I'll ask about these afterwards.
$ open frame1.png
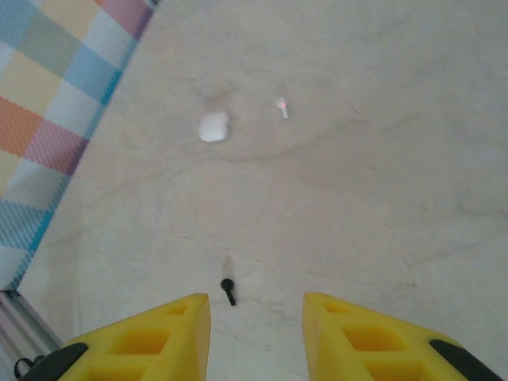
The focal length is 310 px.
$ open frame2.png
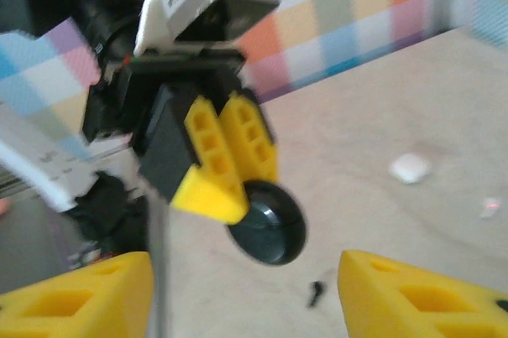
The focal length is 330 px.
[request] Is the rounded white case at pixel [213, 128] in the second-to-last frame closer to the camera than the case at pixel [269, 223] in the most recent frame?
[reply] no
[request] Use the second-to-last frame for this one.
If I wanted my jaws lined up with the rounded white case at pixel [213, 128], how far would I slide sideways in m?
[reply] 0.056 meters left
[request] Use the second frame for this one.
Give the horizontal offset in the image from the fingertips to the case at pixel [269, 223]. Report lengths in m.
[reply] 0.013 meters right
